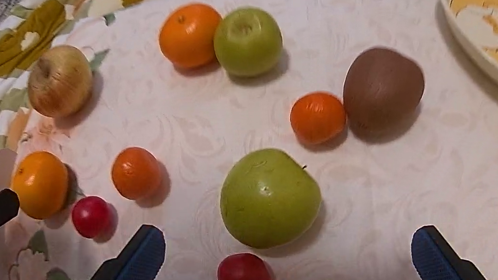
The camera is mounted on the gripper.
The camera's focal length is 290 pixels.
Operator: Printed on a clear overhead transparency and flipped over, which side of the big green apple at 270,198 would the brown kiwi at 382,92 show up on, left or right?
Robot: Left.
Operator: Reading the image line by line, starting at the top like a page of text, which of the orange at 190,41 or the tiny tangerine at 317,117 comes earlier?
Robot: The orange.
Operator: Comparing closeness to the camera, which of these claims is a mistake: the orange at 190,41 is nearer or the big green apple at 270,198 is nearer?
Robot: The orange is nearer.
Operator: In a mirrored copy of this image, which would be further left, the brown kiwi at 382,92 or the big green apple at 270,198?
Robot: The brown kiwi.
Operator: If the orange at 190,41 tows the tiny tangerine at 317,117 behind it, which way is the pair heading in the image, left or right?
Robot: Left.
